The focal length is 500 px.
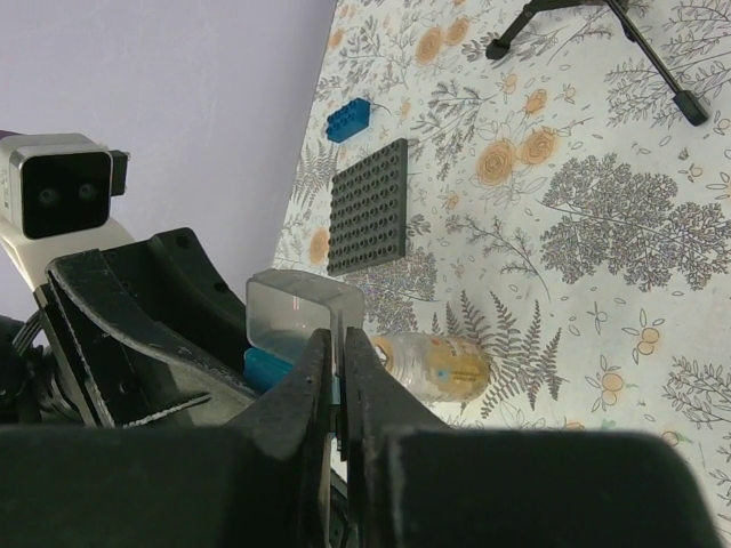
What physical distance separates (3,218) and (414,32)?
0.463m

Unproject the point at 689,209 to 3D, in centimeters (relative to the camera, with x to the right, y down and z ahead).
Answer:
(18.8, -3.8, 29.5)

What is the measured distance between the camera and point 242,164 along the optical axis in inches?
30.46

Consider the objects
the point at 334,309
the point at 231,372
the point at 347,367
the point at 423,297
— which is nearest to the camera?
the point at 347,367

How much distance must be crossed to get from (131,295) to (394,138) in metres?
0.381

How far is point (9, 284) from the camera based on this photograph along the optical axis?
0.627 m

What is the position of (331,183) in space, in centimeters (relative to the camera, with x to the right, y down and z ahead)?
(-4.4, -11.6, 63.5)

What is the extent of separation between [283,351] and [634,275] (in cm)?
24.3

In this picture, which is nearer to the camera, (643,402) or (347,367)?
(347,367)

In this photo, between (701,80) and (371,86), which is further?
(371,86)

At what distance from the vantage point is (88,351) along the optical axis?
0.198 m

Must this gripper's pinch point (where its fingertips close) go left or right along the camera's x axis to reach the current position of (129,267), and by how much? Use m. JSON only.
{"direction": "left", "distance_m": 0.104}

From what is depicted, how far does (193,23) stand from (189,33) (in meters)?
0.016

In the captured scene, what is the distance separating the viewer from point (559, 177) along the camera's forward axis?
1.208ft

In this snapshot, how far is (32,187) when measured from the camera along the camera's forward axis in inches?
8.14

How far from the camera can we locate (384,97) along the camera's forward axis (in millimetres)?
572

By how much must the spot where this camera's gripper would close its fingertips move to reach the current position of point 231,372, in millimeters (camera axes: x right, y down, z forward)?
(-43, 18, 36)

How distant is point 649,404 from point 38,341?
0.348 meters

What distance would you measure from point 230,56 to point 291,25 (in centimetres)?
11.7

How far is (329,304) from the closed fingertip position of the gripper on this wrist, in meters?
0.013

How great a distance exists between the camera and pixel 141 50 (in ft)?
2.180

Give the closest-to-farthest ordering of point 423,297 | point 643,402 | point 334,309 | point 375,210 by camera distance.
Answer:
1. point 334,309
2. point 643,402
3. point 423,297
4. point 375,210

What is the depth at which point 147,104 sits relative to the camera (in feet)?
2.236

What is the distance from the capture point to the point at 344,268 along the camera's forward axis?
568 mm

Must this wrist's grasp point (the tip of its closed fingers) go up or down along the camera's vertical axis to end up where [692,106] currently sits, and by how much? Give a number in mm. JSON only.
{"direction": "up", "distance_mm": 115}

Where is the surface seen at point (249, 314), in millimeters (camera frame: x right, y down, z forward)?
(-42, 14, 175)
